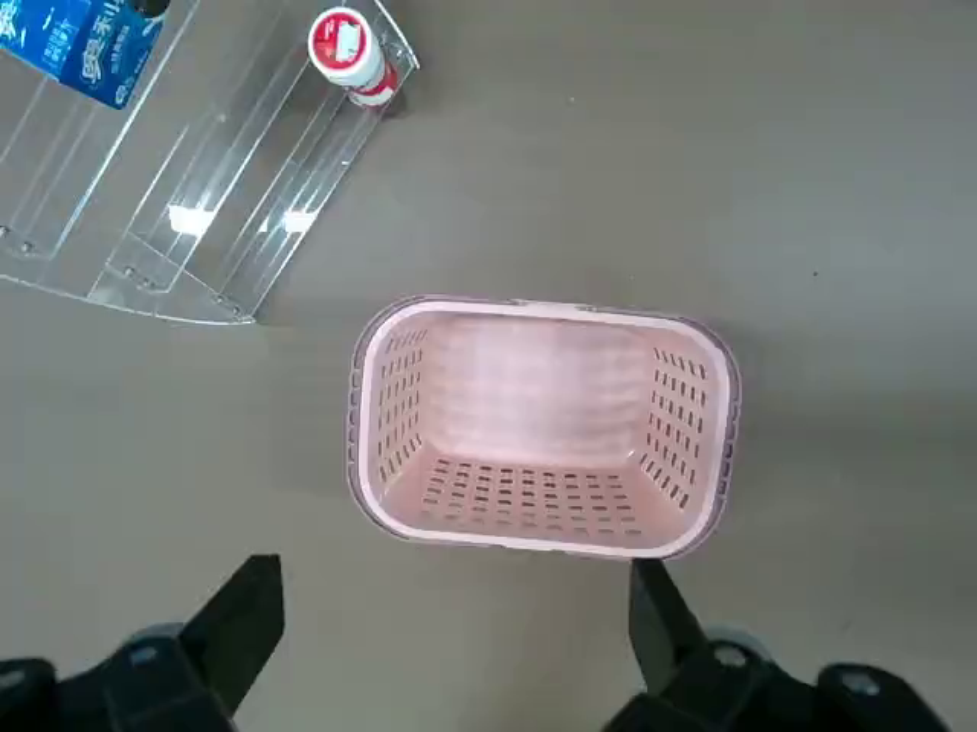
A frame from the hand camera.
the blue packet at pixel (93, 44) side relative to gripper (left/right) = Left.
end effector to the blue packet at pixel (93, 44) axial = 9 inches.
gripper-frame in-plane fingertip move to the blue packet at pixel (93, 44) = 9 inches to the left / 9 inches up.
